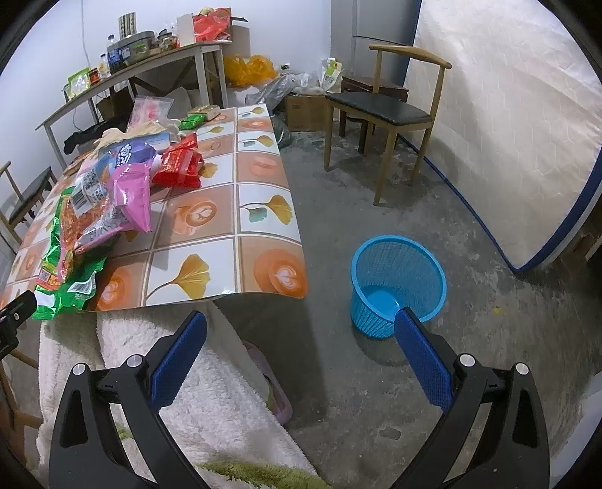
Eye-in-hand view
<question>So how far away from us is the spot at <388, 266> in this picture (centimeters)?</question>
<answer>64.8</answer>
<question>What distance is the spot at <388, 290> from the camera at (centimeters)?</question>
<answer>70.9</answer>
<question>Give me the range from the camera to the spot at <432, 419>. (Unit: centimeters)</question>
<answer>44.1</answer>
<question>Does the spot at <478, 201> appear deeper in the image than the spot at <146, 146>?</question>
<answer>yes</answer>
